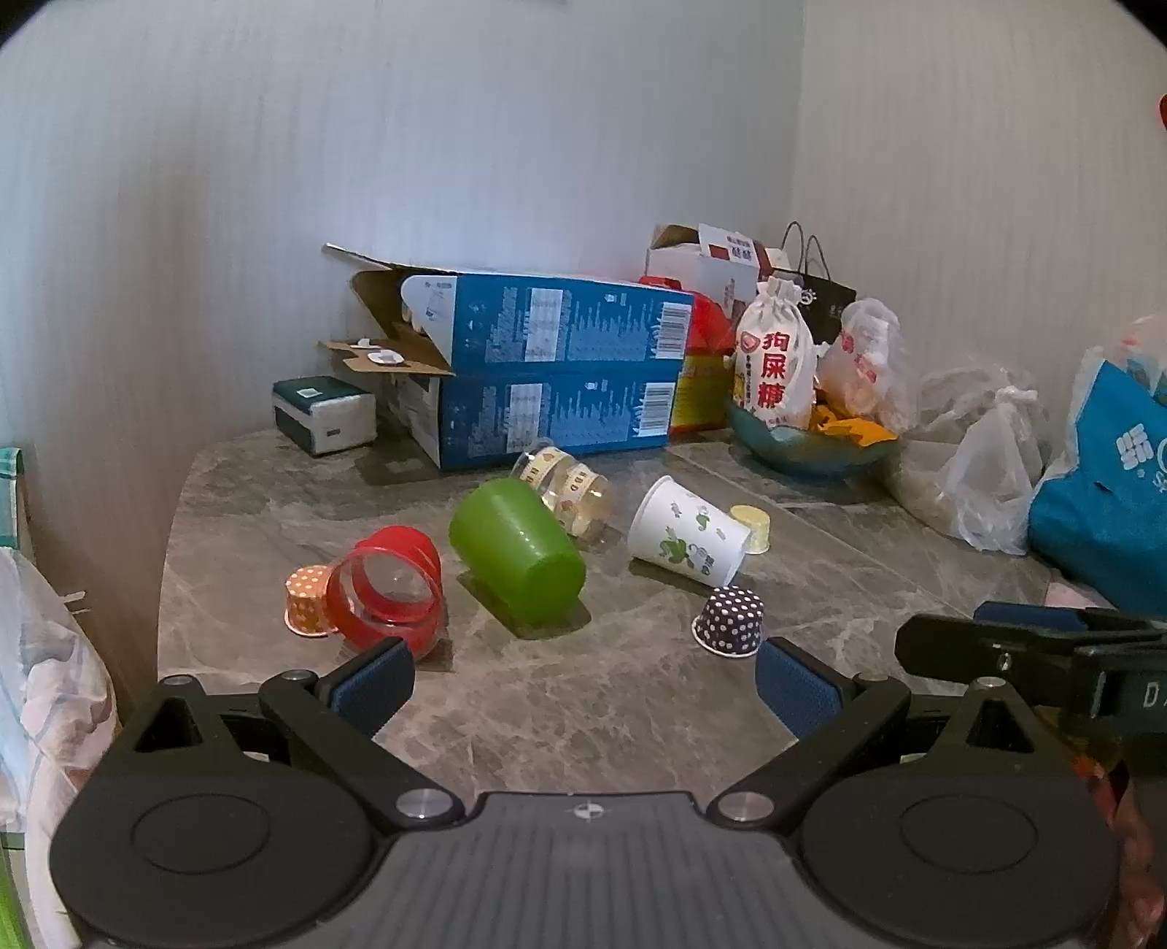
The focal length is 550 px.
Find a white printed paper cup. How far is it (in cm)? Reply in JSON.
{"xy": [685, 528], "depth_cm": 38.6}
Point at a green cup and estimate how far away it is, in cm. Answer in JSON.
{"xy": [518, 558], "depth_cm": 32.8}
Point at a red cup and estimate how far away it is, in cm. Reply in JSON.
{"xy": [386, 596], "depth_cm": 35.0}
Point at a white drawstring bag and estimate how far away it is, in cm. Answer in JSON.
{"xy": [774, 358], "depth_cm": 59.1}
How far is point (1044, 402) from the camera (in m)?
0.64
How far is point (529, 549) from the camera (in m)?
0.33
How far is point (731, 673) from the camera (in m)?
0.32
